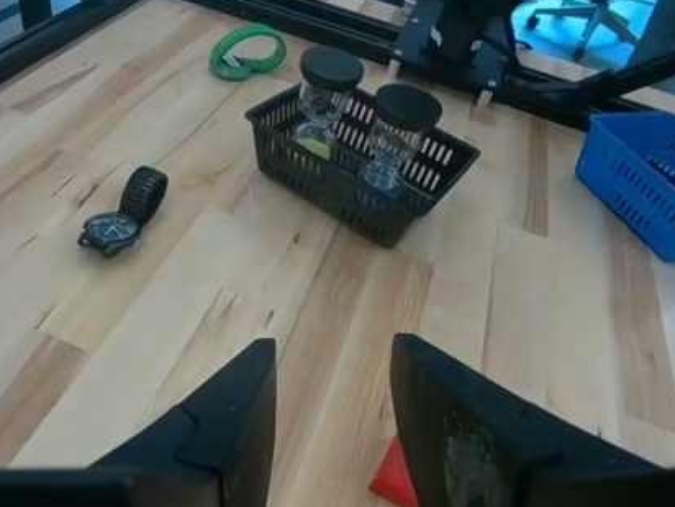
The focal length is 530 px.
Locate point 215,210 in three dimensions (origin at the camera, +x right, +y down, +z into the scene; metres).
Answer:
(-0.093, -0.032, 0.395)

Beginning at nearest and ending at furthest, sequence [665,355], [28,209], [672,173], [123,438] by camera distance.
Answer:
1. [123,438]
2. [28,209]
3. [665,355]
4. [672,173]

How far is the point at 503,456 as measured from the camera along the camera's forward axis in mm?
64

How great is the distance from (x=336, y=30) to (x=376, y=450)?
1.653 ft

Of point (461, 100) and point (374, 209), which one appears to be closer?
point (374, 209)

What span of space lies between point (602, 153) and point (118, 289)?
0.438 m

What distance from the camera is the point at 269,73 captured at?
55.9 cm

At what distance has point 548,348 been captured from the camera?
1.236 ft

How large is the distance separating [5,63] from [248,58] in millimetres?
236

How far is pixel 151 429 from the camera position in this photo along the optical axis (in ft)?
0.212

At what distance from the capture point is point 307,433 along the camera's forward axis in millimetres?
291

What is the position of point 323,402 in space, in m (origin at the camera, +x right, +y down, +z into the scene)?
(-0.009, 0.086, 0.306)

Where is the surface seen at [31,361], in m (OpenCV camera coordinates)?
(-0.170, 0.060, 0.278)

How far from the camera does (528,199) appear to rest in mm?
500

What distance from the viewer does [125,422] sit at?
269mm

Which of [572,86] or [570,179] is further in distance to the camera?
[572,86]

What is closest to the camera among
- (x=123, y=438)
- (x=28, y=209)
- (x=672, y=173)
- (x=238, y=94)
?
(x=123, y=438)

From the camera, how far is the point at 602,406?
354 mm

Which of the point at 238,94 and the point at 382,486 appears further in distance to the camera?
the point at 238,94

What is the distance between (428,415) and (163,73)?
511 millimetres

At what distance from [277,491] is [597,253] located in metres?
0.340

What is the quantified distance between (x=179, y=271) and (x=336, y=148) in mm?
199

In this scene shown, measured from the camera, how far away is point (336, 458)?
0.936ft
